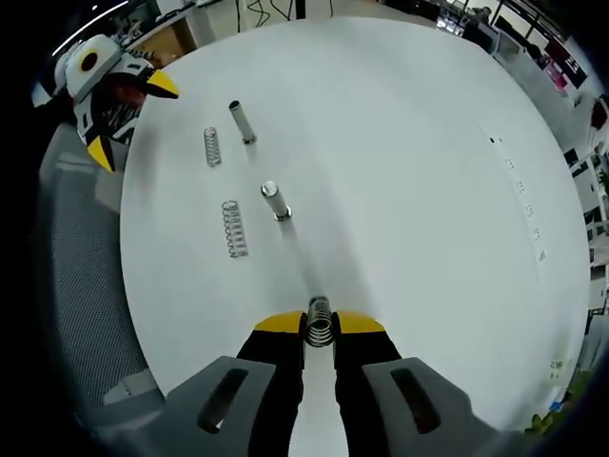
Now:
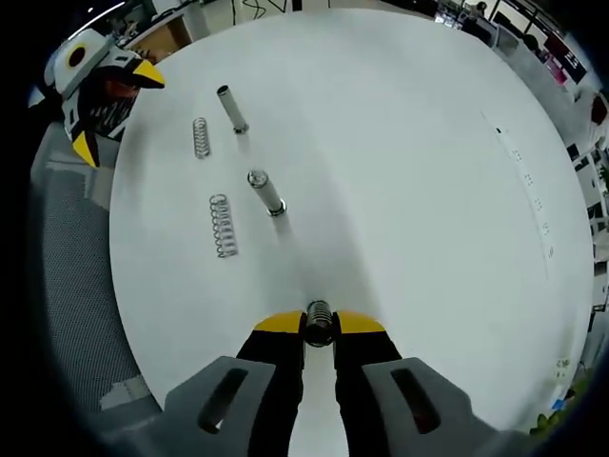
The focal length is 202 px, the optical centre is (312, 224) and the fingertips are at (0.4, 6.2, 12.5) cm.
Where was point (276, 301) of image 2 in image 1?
[281, 301]
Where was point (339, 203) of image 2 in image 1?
[338, 209]
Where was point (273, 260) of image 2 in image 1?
[278, 262]
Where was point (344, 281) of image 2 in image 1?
[344, 282]
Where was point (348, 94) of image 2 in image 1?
[349, 105]
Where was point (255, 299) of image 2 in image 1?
[262, 299]
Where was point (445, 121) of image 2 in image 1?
[441, 131]
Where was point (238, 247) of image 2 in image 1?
[248, 248]
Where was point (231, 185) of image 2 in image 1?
[241, 192]
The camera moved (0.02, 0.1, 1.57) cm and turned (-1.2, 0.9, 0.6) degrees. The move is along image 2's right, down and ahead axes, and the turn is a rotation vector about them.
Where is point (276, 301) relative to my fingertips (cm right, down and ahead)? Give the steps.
In image 1: (281, 301)
Lens distortion: small
Without the rotation = (281, 301) rotated by (1.2, -0.9, -0.6) degrees = (279, 297)
Disparity in y = 297 - 301 = -4 px, too small to triangulate
Depth by eye ≈ 14.5 cm
Right of the camera ≈ -2.8 cm
Down from the camera ≈ 5.9 cm
Offset = (right, down, depth) - fingertips = (-2.8, 5.9, 14.5) - (0.4, 6.2, 12.5) = (-3.2, -0.3, 2.0) cm
Is that point where the fingertips would close? no
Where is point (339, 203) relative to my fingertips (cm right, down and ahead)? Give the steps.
In image 1: (338, 209)
Lens distortion: small
Without the rotation = (338, 209) rotated by (1.2, -0.9, -0.6) degrees = (335, 205)
Disparity in x = 335 - 339 = -4 px, too small to triangulate
Depth by eye ≈ 16.3 cm
Right of the camera = (x - centre x) · depth / focal length = (339 - 312) · 16.3 / 202 = 2.2 cm
Down from the camera = (y - centre y) · depth / focal length = (203 - 224) · 16.3 / 202 = -1.7 cm
Offset = (right, down, depth) - fingertips = (2.2, -1.7, 16.3) - (0.4, 6.2, 12.5) = (1.8, -7.9, 3.8) cm
Is that point where the fingertips would close? no
